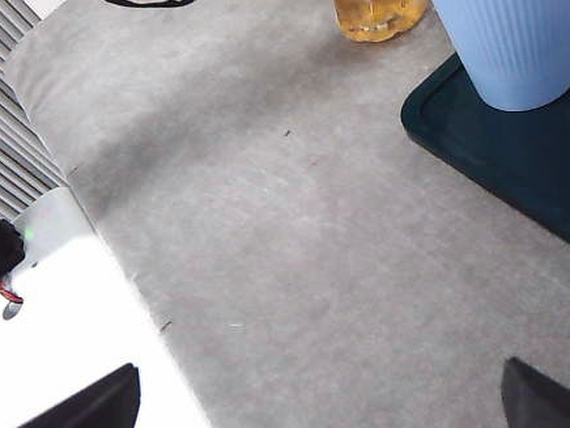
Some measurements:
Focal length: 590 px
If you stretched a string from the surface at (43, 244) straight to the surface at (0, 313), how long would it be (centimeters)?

6.1 centimetres

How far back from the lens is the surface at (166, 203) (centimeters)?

43.8 centimetres

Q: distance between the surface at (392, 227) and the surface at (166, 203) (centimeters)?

18.4 centimetres

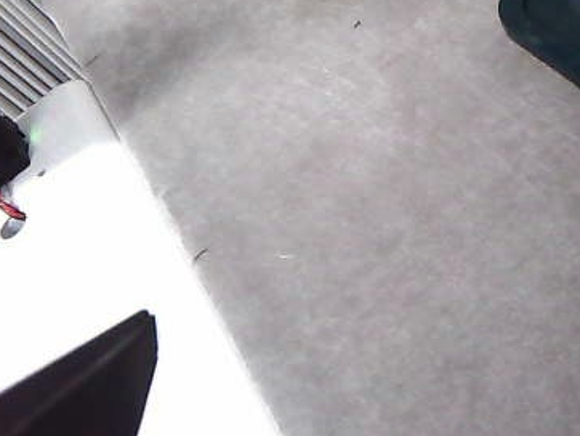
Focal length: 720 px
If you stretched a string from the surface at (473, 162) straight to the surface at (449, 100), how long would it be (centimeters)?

4.2 centimetres

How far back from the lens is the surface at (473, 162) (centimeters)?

31.9 centimetres

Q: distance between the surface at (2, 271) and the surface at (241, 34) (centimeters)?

19.9 centimetres

